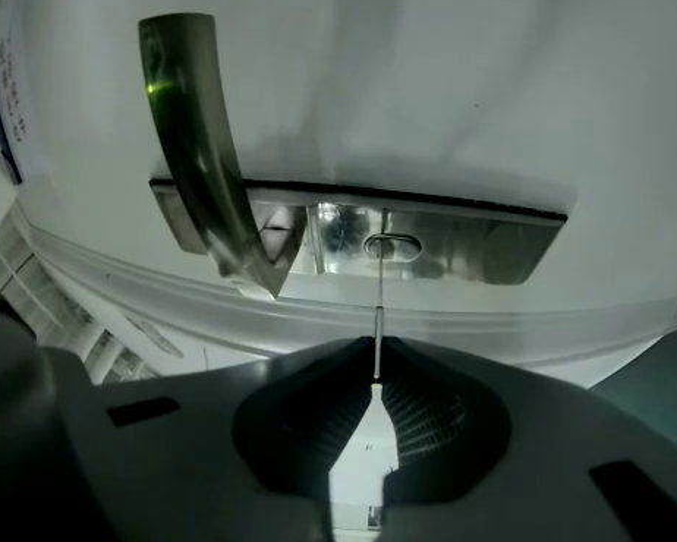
Range to the oval keyhole @ (393, 248) in millimetres? Answer in a sentence. Answer: I'd estimate 150 mm.
What's the distance from my viewpoint to the spot at pixel (437, 32) in millimetres? Tell me briefly. Answer: Close to 59 mm.
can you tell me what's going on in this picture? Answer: a dark gripper is holding a thin key-like tool up to an oval keyhole in a shiny metal plate, next to a curved lever handle.
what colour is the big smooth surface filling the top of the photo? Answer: white, a bit greyish
